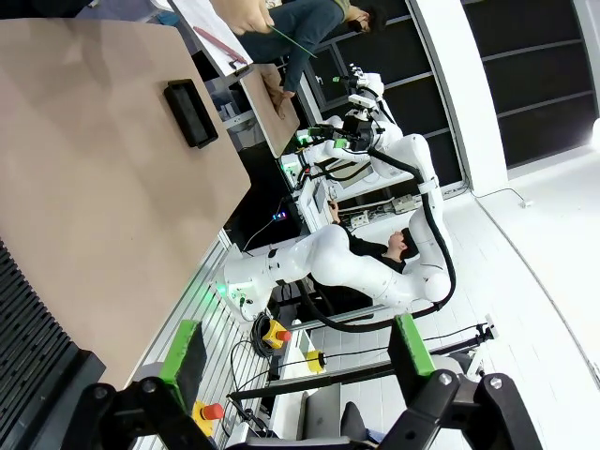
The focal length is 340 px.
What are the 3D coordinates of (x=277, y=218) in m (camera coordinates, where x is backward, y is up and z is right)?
(-2.957, 0.099, -0.185)

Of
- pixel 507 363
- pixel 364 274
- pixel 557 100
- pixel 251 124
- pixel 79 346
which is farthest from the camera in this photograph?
pixel 557 100

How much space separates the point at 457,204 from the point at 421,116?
1404 millimetres

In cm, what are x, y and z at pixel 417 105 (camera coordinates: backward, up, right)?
(-443.6, 178.0, 168.8)

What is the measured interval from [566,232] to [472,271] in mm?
1280

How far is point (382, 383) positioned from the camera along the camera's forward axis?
2617 mm

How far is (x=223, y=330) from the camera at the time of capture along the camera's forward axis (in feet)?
3.140

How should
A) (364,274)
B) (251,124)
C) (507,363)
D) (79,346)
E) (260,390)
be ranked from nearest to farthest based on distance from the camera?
(79,346), (260,390), (364,274), (251,124), (507,363)

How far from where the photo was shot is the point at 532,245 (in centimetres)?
321.7

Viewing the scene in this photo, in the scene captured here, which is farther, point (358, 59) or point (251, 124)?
point (358, 59)

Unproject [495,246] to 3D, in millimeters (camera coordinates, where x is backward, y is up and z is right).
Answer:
(-3543, -186, 2304)

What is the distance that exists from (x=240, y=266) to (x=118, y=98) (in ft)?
2.015

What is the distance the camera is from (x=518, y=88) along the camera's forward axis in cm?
394.5

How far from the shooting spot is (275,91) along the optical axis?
2.317 m

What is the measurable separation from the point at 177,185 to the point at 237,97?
5.411ft

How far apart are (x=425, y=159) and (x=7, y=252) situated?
37.57 inches

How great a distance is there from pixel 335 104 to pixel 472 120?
204.2 centimetres

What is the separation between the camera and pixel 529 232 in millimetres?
3397

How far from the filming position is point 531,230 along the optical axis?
135.03 inches

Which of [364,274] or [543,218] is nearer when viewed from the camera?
[364,274]

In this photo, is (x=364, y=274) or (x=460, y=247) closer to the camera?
(x=364, y=274)

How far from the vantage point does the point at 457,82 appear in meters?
3.908

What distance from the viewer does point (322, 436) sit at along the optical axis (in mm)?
961
